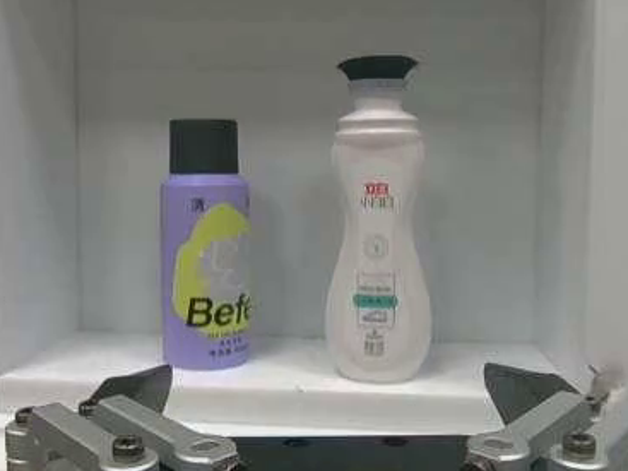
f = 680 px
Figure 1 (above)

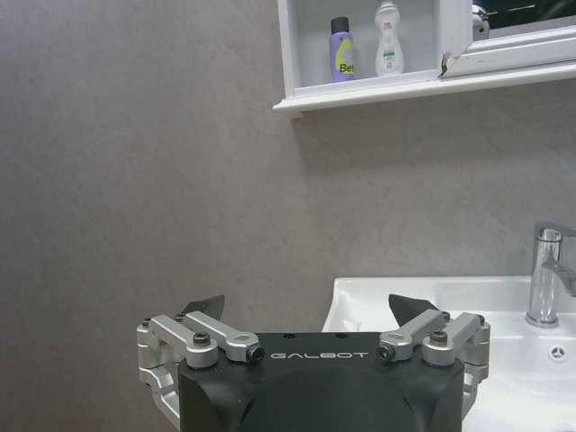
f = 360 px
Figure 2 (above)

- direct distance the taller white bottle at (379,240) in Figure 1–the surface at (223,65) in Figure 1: 153 mm
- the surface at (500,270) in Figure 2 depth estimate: 720 mm
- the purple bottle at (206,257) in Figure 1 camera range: 322 mm
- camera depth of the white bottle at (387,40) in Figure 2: 624 mm
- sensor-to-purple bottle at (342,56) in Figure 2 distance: 656 mm
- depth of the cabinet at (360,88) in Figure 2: 632 mm
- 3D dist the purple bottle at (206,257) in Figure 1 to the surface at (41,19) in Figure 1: 156 mm
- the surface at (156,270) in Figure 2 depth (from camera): 931 mm
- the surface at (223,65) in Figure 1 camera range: 383 mm
